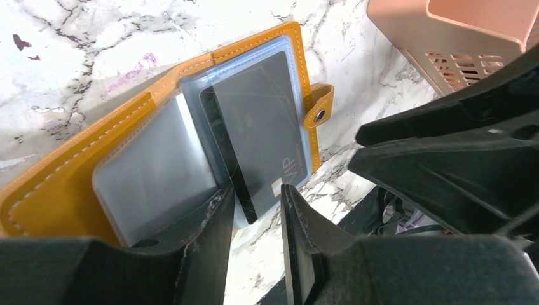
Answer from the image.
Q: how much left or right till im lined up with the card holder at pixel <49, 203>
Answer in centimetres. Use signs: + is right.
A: -6.2
